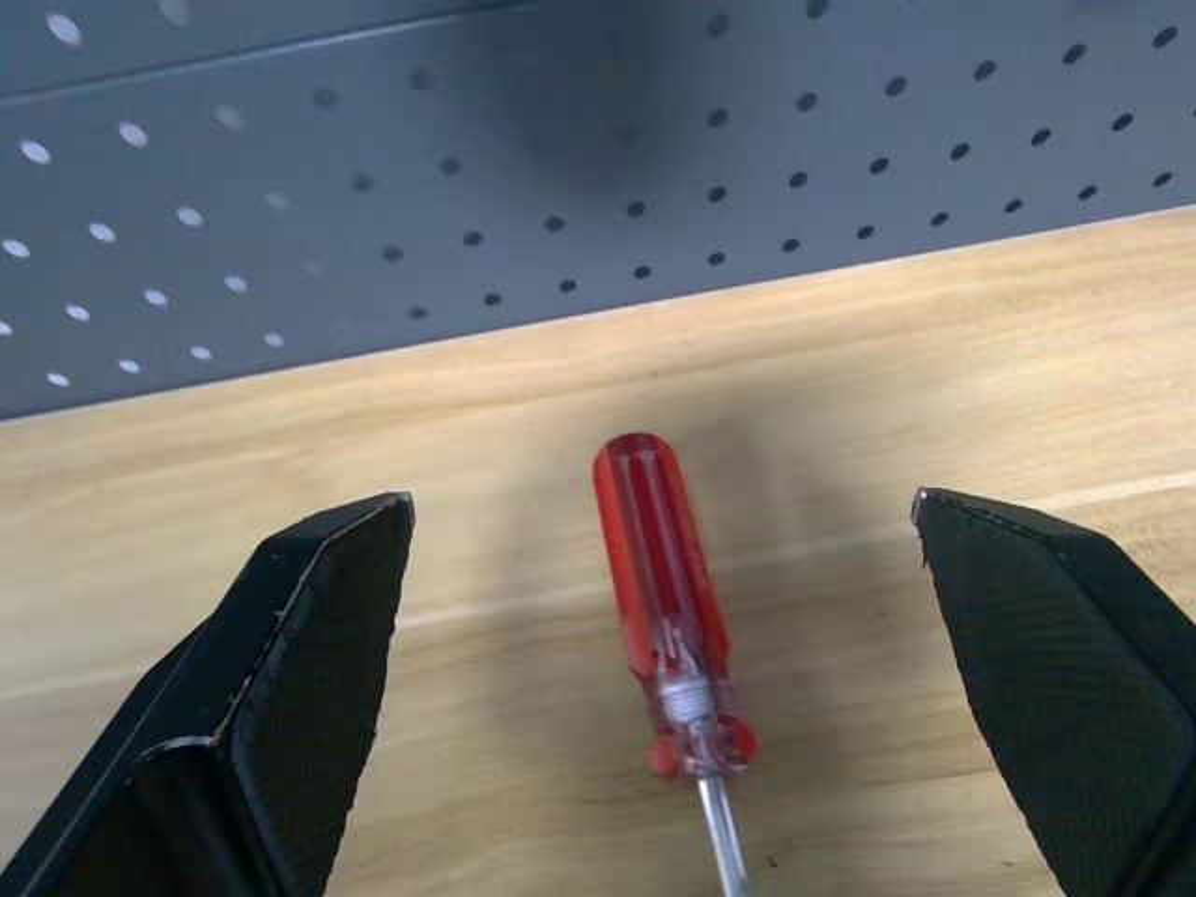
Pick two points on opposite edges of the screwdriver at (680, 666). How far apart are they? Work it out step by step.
Physical span ≈ 2.0 cm
Edges: (635, 676), (727, 656)
Span in the image = √((727 − 635)² + (676 − 656)²) = 94 px
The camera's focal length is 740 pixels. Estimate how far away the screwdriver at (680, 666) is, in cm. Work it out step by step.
Depth = focal length × physical span ÷ span in the image = 740 × 2.0 ÷ 94 = 15.7 cm
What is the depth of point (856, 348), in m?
0.224
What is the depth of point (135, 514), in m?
0.220
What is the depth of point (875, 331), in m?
0.227
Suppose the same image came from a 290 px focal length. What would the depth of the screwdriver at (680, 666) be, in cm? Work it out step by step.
Depth = focal length × physical span ÷ span in the image = 290 × 2.0 ÷ 94 = 6.2 cm
